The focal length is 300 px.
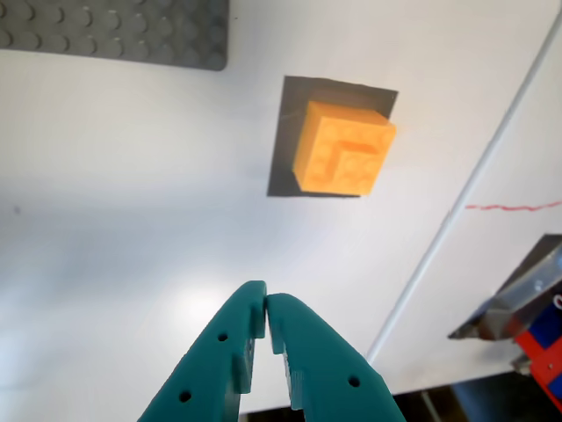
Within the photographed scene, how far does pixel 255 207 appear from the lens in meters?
0.148

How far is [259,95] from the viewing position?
0.381 feet

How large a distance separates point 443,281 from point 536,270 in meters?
0.082

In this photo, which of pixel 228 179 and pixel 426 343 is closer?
pixel 228 179

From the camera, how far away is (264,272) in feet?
0.583

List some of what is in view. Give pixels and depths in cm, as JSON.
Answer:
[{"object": "orange brick", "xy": [344, 148], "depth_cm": 10.9}]

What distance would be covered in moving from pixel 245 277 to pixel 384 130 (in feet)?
0.364

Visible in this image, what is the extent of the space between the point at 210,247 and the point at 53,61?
97mm

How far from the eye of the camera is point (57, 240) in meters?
0.138

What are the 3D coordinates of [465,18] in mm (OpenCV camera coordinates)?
(68, -71, 113)

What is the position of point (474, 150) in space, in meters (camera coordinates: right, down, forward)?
(0.095, -0.029, 0.152)

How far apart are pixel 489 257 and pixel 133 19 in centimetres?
23.9

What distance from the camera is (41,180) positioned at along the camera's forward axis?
12.0 cm

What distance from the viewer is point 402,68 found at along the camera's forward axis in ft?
0.395

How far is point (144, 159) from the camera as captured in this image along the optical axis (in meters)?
0.123

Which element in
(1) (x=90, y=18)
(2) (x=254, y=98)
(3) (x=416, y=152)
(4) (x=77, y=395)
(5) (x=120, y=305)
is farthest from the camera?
(4) (x=77, y=395)

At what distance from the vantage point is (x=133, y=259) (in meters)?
0.153

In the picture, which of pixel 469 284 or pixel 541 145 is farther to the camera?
pixel 469 284
